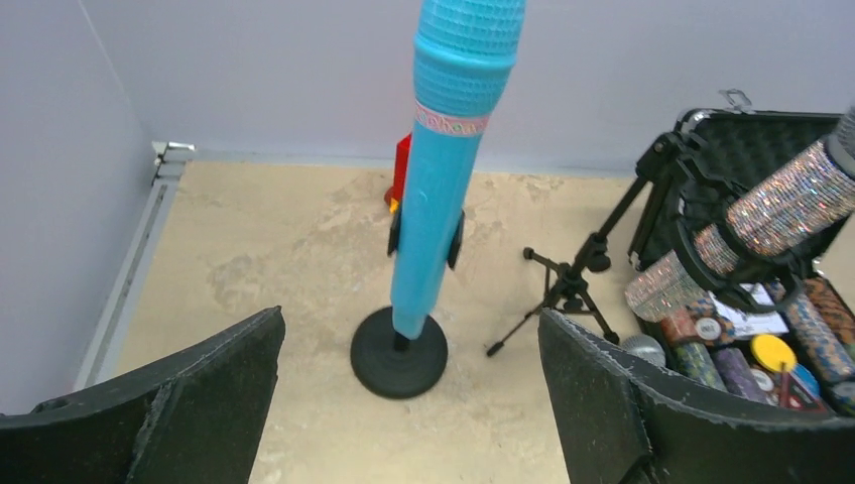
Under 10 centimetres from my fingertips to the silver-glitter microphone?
No.

